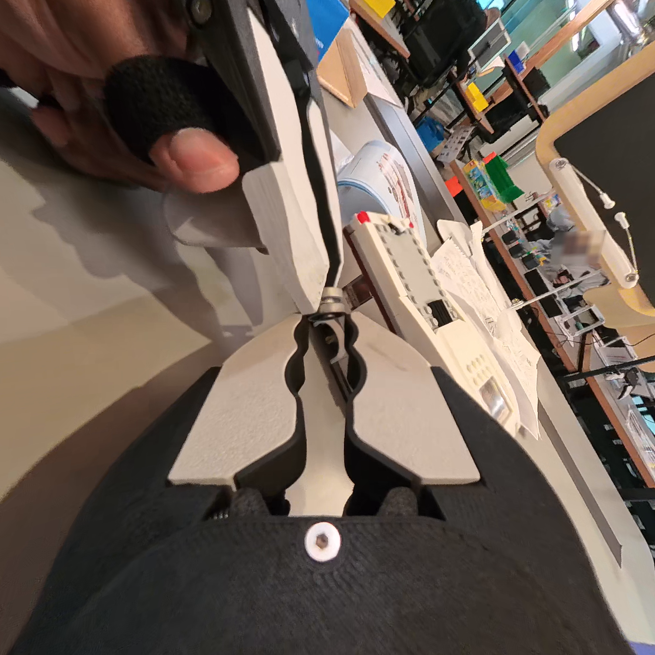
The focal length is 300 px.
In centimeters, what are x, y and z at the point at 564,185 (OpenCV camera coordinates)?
(35.0, -20.9, 44.1)

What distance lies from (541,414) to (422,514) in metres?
0.495

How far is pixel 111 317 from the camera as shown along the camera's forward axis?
139 mm

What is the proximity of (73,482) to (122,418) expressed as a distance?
0.026m

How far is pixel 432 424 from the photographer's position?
0.245ft

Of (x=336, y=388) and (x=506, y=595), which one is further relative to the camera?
(x=336, y=388)

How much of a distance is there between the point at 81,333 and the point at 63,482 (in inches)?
2.33

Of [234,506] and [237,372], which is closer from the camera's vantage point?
[234,506]

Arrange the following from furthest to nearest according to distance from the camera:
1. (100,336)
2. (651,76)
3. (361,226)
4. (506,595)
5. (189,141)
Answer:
(651,76) > (361,226) > (100,336) > (189,141) > (506,595)

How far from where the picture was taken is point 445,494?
0.059 metres

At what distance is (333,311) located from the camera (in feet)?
0.427

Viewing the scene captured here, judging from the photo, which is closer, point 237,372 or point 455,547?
point 455,547

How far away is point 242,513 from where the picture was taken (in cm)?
5.6

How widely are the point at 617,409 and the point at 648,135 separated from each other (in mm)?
1528

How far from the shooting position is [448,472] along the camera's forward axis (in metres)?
0.063

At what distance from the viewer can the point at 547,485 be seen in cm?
6.1

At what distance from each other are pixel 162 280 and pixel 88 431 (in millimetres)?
80

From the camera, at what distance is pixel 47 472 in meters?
0.105

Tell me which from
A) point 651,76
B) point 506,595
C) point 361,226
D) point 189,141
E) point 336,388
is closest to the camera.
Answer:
point 506,595

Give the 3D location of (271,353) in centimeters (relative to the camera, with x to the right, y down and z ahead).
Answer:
(-1.9, 0.9, 10.1)

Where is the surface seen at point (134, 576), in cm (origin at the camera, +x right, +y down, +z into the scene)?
(-3.0, 3.8, 4.5)

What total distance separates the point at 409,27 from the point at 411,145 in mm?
4286

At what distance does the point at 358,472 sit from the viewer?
7.2 centimetres
